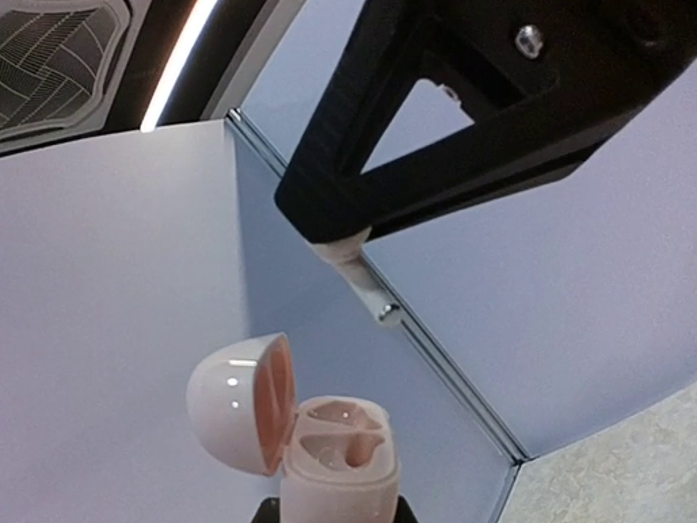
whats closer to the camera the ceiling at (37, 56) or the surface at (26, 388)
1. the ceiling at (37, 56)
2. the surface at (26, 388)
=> 2.
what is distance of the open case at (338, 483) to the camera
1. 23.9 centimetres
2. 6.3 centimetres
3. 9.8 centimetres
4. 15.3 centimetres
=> 2.
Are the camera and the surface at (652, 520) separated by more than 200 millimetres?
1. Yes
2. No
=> 1.
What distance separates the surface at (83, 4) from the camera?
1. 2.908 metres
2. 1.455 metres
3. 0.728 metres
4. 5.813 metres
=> 2.
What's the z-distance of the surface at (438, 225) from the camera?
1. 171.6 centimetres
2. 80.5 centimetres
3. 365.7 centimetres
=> 2.
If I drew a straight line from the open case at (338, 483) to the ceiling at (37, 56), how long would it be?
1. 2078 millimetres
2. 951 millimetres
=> 1.
